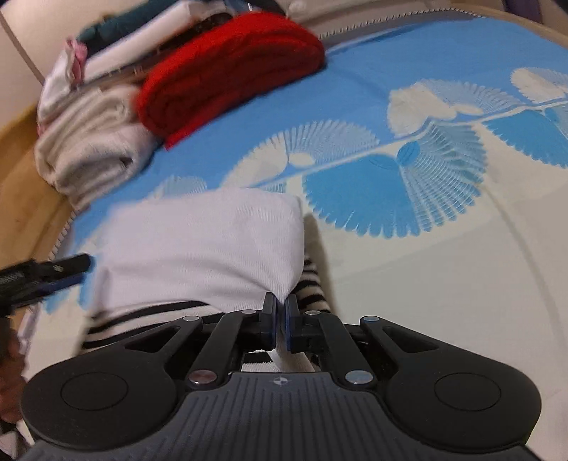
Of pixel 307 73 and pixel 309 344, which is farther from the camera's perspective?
pixel 307 73

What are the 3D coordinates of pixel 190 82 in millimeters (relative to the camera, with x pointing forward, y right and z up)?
(604, -249, 423)

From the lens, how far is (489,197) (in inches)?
8.33

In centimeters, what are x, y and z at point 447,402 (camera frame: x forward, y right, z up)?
(4.2, 3.7, -3.7)

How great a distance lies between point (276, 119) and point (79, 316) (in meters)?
0.611

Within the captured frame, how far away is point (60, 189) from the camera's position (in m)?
0.810

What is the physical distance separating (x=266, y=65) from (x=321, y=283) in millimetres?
619

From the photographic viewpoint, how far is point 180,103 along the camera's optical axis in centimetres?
65.5

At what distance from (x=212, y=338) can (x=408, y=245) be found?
0.699 ft

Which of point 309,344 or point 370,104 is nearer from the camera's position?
point 309,344

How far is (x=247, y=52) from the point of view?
0.555 meters

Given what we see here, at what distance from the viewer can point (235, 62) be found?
578mm

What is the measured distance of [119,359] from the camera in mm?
56

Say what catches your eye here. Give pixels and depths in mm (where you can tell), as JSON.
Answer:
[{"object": "bed", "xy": [443, 255], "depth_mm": 208}, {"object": "small white garment", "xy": [199, 248]}, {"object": "folded red knit", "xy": [227, 71], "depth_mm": 598}]

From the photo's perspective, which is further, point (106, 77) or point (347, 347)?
point (106, 77)

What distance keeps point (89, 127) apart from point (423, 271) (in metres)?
1.015

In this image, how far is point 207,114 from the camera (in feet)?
2.303

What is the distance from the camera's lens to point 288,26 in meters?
0.535
